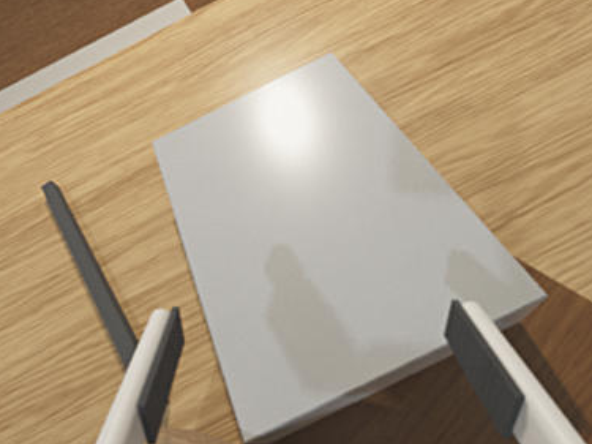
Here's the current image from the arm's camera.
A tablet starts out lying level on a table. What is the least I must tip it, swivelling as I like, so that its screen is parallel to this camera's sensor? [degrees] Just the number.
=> 32
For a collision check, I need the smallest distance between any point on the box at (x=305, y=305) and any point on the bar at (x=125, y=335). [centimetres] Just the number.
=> 5
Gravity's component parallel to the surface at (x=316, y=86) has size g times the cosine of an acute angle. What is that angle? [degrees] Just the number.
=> 90
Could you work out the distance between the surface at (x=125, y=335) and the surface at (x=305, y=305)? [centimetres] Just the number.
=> 12
